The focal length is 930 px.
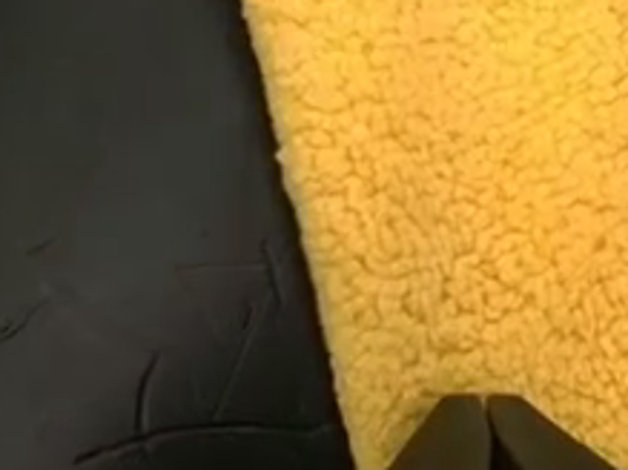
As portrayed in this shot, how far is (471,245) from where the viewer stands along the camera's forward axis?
118mm

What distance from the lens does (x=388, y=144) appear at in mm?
119

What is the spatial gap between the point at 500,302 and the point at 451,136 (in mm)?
22

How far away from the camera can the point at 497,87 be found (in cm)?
12.3

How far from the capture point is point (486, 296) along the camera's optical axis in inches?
4.59

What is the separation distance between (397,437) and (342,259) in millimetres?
23

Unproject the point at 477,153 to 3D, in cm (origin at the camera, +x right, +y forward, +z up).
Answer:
(2.2, 12.0, 1.1)

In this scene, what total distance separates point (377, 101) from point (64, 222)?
0.135 feet

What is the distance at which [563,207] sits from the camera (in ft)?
0.40

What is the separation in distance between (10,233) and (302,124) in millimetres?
37

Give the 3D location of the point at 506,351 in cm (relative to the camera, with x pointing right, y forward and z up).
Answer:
(2.5, 11.6, -1.5)

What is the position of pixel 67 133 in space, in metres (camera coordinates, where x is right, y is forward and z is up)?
(-0.030, 0.117, 0.012)

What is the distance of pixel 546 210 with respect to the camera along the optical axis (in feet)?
0.39

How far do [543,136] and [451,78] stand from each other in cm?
1.4

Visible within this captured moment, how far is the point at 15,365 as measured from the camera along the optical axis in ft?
0.36

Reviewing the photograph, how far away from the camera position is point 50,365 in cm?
10.9

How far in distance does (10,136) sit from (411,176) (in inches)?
1.94

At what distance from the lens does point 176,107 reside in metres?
0.12
